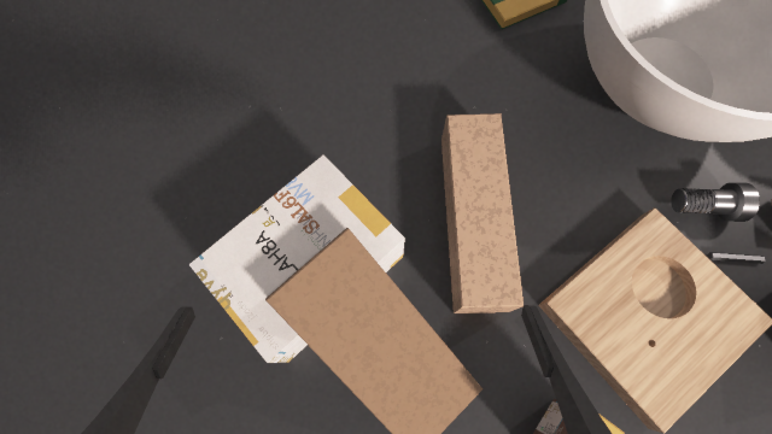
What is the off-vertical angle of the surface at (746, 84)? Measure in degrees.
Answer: 44
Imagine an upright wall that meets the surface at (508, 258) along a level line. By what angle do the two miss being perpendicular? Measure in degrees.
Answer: 0
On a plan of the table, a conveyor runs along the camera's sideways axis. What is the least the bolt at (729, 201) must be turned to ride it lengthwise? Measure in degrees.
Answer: 2
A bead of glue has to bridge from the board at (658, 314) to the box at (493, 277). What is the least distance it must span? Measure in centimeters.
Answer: 2
